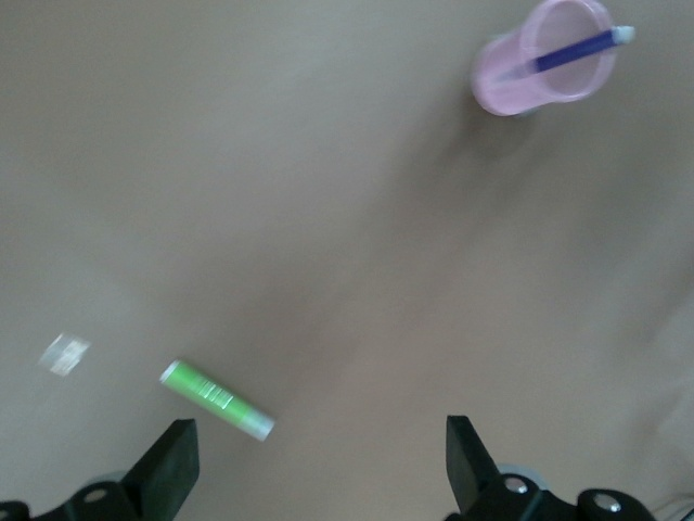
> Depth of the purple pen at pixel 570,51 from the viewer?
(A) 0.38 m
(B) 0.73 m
(A)
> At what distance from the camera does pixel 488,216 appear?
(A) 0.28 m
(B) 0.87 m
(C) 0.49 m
(C)
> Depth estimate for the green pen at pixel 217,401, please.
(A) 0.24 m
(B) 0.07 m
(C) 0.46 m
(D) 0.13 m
(C)
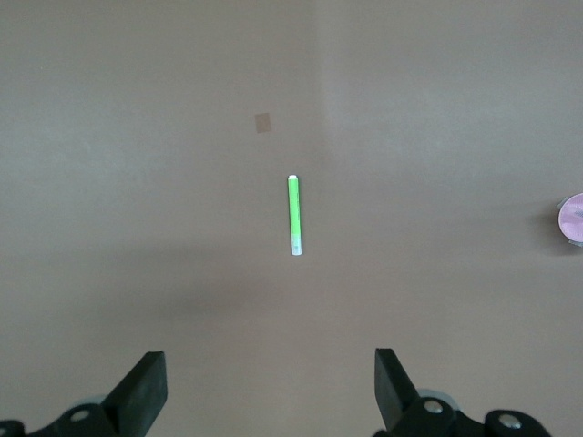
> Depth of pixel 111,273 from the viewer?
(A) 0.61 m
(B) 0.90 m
(A)
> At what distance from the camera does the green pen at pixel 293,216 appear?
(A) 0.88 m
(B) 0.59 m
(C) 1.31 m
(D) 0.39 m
(B)
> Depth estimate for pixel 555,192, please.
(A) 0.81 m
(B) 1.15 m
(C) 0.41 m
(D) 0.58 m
(D)
